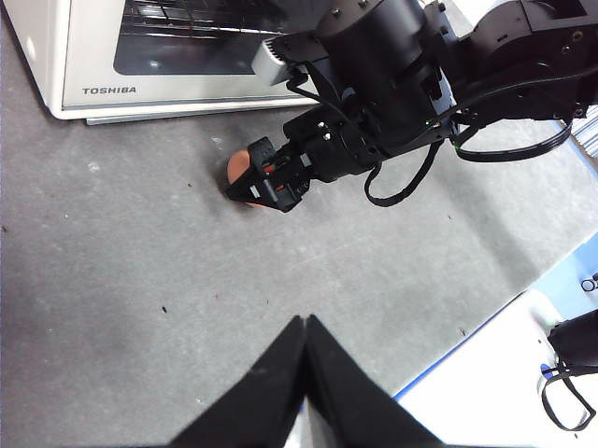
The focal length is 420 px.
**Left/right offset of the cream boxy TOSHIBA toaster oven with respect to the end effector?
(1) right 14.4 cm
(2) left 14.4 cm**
2

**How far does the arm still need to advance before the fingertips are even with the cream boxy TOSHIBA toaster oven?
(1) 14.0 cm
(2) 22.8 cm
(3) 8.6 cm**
2

